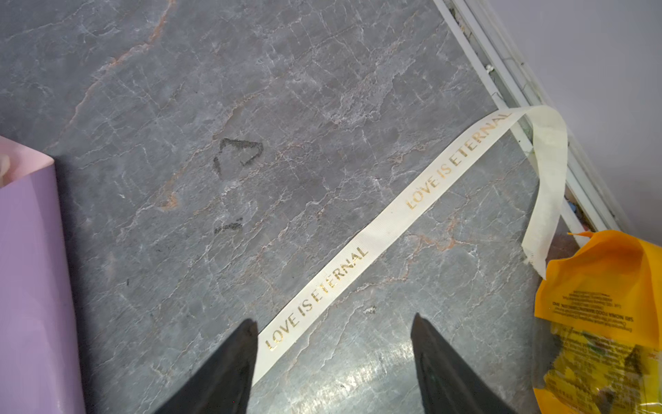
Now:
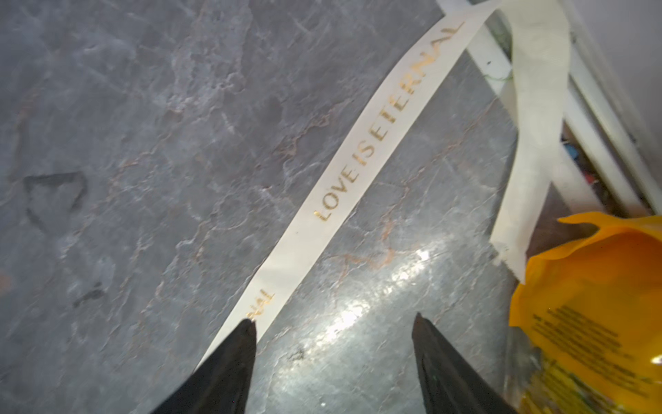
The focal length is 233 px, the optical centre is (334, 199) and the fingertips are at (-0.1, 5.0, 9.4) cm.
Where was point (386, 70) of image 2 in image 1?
[463, 129]
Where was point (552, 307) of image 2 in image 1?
[566, 294]
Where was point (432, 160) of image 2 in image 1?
[485, 185]
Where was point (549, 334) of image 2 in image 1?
[565, 311]
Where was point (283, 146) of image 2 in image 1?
[394, 156]
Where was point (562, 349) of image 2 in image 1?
[576, 317]
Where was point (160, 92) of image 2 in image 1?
[328, 111]
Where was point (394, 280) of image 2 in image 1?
[453, 262]
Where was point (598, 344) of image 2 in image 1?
[598, 304]
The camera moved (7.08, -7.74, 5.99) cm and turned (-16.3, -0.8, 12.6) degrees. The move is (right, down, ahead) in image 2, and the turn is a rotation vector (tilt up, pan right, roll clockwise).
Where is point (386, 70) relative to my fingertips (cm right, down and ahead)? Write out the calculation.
Match in image 1: (463, 129)
Lens distortion: small
With the camera's turn undone = (463, 129) rotated by (16.3, 0.8, -12.6) degrees = (459, 13)
Disparity in x = 459 - 386 = 73 px
Pixels from centre = 459 - 334 = 125 px
Depth = (focal length * move right - pixels from centre * move ahead) / disparity = (233 * 7.08 - 125 * 5.99) / 73 = (1649.64 - 748.75) / 73 = 900.89 / 73 = 12.3 cm
Right of the camera ~ 2.8 cm
Down from the camera ~ -6.4 cm
Offset = (right, down, depth) - fingertips = (2.8, -6.4, 12.3) - (-0.1, 5.0, 9.4) = (2.9, -11.4, 2.9) cm
Would closing now pinch that exact spot? no
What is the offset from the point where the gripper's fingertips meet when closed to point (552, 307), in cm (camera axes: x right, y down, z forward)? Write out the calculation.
Match in image 1: (566, 294)
Lens distortion: small
With the camera's turn undone = (566, 294) rotated by (16.3, 0.8, -12.6) degrees = (570, 174)
Disparity in y = 174 - 307 = -133 px
Pixels from centre = 174 - 199 = -25 px
Depth = (focal length * move down - pixels from centre * move ahead) / disparity = (233 * (-7.74) - (-25) * 5.99) / (-133) = (-1803.42 - (-149.75)) / (-133) = -1653.67 / (-133) = 12.4 cm
Right of the camera ~ 11.6 cm
Down from the camera ~ 5.4 cm
Offset = (right, down, depth) - fingertips = (11.6, 5.4, 12.4) - (-0.1, 5.0, 9.4) = (11.7, 0.4, 3.0) cm
Would closing now pinch that exact spot? no
